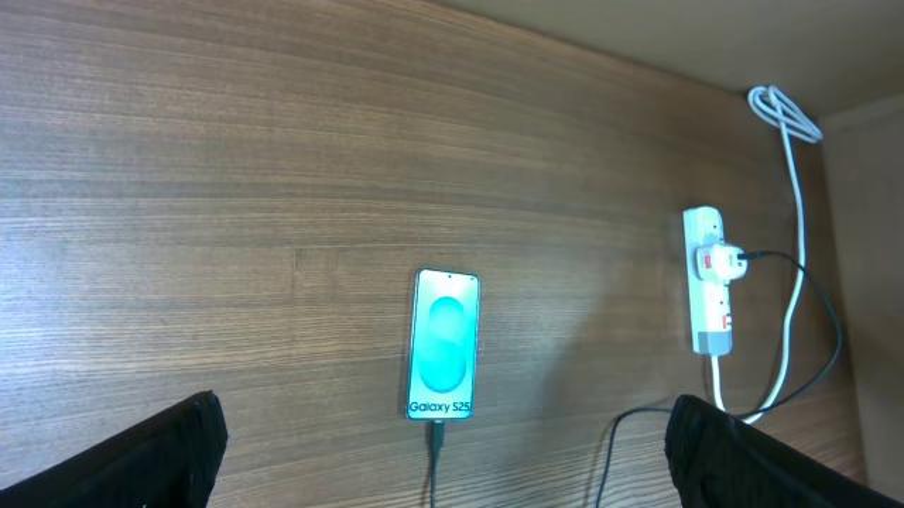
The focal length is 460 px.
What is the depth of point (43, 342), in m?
0.32
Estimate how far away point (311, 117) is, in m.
0.43
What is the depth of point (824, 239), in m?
0.82
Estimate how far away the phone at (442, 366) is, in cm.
44.7
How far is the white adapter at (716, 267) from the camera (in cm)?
63.4
